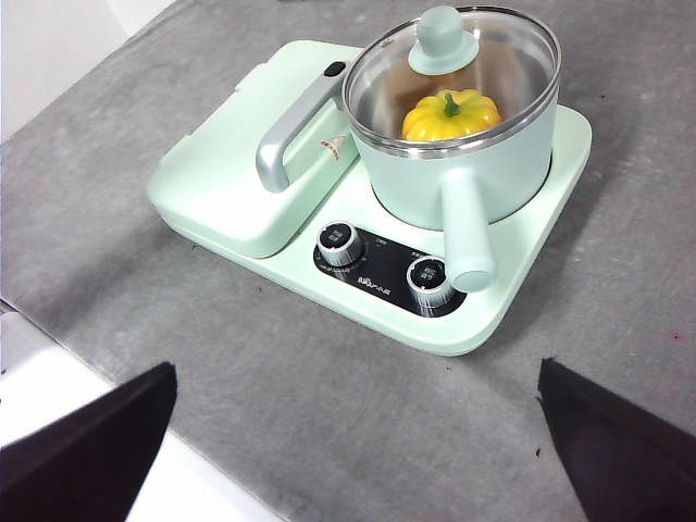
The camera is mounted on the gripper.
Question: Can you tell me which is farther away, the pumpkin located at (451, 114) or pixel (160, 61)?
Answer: pixel (160, 61)

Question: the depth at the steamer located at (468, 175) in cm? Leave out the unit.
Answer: 33.4

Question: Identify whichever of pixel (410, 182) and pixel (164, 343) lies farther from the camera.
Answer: pixel (164, 343)

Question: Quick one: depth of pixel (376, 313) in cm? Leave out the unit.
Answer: 36.5

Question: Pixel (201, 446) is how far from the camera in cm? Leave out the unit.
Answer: 39.8

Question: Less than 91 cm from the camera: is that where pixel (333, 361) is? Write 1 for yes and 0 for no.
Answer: 1

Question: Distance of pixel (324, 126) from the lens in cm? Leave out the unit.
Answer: 43.4

